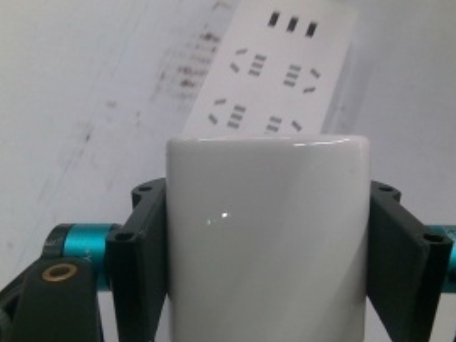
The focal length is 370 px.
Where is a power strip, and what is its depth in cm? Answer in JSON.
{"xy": [272, 78], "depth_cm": 25.0}
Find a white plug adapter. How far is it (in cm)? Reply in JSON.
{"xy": [266, 195], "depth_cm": 8.7}
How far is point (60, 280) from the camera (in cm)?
6.8
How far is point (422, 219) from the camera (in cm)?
24.9
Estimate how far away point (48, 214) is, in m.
0.262
